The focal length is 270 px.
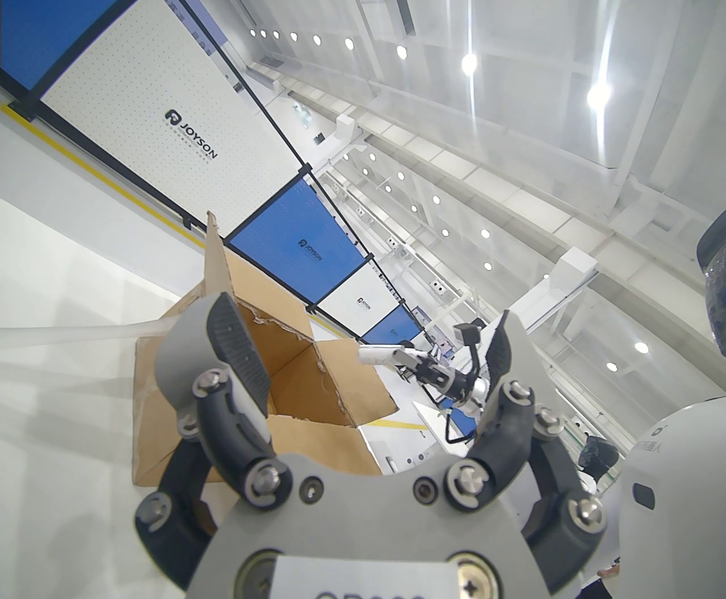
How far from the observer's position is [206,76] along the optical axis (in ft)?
5.651

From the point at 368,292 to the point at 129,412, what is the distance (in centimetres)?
384.2

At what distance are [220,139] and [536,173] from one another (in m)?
5.354

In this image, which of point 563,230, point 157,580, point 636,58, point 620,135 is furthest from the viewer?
point 563,230

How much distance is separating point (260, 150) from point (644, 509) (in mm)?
2712

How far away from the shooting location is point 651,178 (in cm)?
361.8

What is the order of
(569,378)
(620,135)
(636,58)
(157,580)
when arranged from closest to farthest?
1. (157,580)
2. (636,58)
3. (620,135)
4. (569,378)

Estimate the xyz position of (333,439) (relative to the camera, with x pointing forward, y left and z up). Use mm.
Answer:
(417, 54, -217)

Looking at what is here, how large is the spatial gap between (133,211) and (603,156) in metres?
5.885

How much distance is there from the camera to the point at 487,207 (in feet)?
19.822

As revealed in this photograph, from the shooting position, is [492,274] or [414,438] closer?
[414,438]

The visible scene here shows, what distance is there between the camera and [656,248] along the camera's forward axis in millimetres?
3958

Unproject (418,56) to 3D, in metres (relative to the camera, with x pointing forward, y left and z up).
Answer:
(4.972, -0.971, 4.691)

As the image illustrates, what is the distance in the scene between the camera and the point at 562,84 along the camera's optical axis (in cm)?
363.5

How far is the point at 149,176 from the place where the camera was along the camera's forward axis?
1.929m

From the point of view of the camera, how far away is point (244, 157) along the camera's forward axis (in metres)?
2.166

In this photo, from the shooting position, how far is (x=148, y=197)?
2076mm

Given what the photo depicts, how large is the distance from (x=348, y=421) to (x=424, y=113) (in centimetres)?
703.2

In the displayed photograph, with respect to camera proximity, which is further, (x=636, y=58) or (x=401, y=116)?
(x=401, y=116)

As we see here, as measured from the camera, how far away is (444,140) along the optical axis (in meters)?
5.927

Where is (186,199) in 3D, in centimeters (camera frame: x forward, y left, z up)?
(215.9, 148.6, 82.5)

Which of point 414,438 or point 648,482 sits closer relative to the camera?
point 648,482

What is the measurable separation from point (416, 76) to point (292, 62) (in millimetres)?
4598
